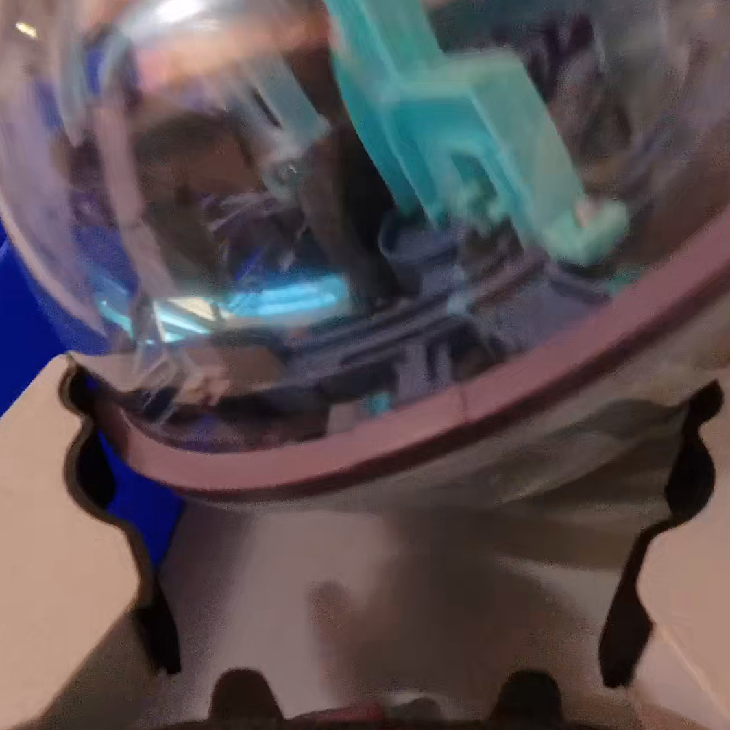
| depth of pixel x=2, y=295 | 6.5 inches |
| depth of pixel x=4, y=314 | 6.5 inches |
| depth of pixel x=93, y=195 | 3.6 inches |
| depth of pixel x=195, y=667 | 7.3 inches |
